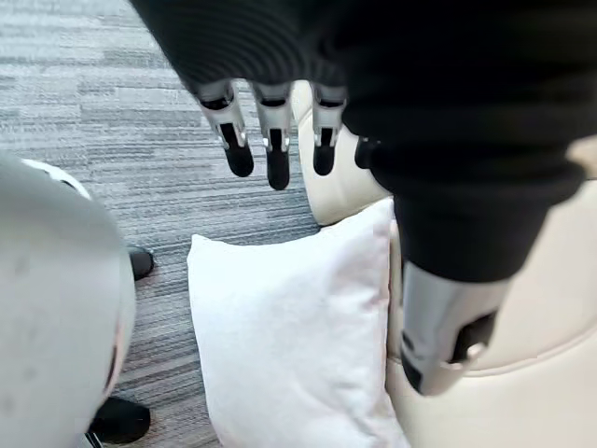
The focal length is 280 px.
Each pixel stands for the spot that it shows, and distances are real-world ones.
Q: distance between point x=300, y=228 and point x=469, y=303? approximately 592 millimeters
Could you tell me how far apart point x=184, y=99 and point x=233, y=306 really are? approximately 458 millimeters
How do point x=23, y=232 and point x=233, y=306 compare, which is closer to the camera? point x=23, y=232
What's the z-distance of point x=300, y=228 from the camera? approximately 655 millimeters
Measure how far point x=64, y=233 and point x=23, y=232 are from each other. approximately 20 millimeters
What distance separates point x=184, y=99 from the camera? approximately 597 millimeters
